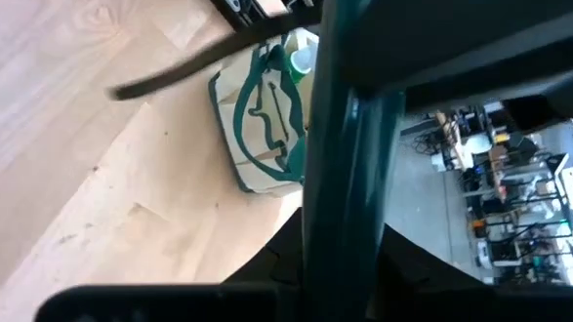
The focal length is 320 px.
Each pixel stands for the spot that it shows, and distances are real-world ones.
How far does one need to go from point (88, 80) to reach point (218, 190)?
175mm

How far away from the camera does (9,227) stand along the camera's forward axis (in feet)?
0.759

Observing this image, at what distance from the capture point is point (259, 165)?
35.3 cm

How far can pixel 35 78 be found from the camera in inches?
10.52

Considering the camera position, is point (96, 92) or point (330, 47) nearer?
point (330, 47)

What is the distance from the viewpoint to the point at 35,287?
23.4cm

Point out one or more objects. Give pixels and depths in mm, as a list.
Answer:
- shears (341, 135): 60 mm

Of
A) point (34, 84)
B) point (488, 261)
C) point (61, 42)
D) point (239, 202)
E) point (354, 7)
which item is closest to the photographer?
point (354, 7)

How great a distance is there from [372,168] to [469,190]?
6.175 m

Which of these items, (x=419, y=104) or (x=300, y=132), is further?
(x=300, y=132)

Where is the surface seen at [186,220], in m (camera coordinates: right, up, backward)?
(-0.108, -0.064, -0.346)

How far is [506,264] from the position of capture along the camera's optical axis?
4998 millimetres

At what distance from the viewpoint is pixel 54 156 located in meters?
0.264

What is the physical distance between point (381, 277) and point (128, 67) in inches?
13.65

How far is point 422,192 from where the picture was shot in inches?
163.27

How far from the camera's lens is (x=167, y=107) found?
0.361 metres

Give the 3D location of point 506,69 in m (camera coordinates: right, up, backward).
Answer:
(0.057, 0.024, -0.079)

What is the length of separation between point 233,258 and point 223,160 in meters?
0.122
